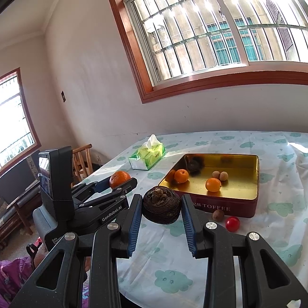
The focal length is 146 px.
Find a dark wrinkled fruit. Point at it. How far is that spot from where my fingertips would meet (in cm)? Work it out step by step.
Where the fingertips would meet: at (163, 201), depth: about 12.9 cm
Dark wrinkled fruit: at (162, 208), depth: about 10.9 cm
Forward = object depth - fingertip depth = 10.9 - 12.9 = -2.0 cm
Right of the fingertips: about -0.1 cm
Down from the fingertips: about 0.0 cm
Straight-line distance = sqrt(forward^2 + right^2 + down^2) = sqrt((-2.0)^2 + (-0.1)^2 + 0.0^2) = 2.0 cm
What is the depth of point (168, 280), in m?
0.185
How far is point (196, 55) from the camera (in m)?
0.823
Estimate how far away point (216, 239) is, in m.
0.065
